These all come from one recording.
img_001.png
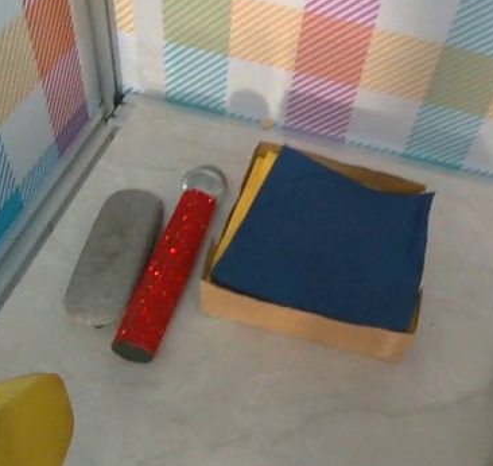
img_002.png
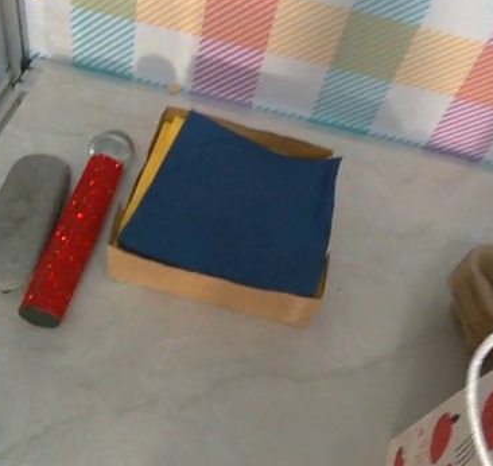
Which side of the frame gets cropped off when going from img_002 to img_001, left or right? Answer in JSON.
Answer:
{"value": "right"}
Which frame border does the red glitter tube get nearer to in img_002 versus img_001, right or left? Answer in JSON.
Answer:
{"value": "left"}
